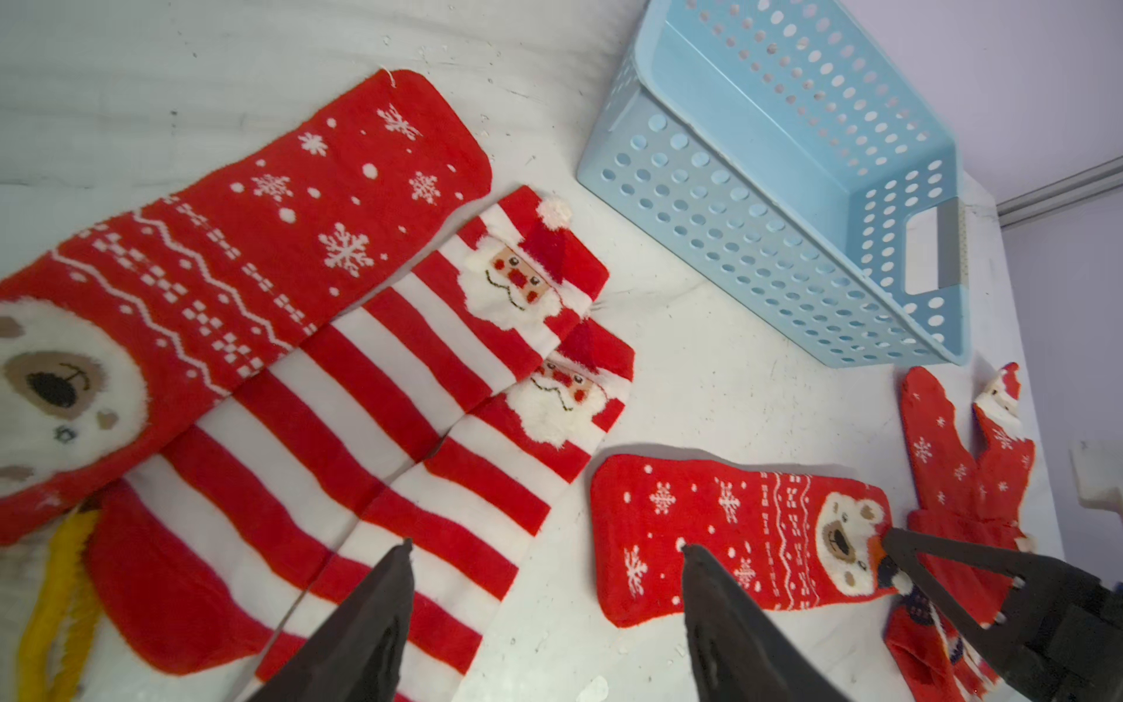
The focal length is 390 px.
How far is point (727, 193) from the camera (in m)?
0.215
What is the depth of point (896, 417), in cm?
36.5
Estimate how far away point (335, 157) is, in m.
0.195
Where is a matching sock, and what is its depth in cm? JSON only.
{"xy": [231, 515], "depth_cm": 15.2}
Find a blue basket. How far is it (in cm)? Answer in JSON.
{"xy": [770, 150], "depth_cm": 35.8}
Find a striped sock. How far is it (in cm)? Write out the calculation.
Location: (469, 503)
Endpoints: (387, 490), (518, 568)
Size in pixels = sqrt((518 - 387)**2 + (568 - 490)**2) = 152 px
Real size ~ 7.2 cm
Distance from the camera = focal length * real size / size in pixels = 390 * 7.2 / 152 = 18.5 cm
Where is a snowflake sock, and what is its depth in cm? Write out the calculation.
Location: (181, 293)
Endpoints: (151, 204), (257, 371)
Size in pixels = sqrt((257 - 151)**2 + (371 - 204)**2) = 198 px
Real size ~ 7.8 cm
Distance from the camera = focal length * real size / size in pixels = 390 * 7.8 / 198 = 15.4 cm
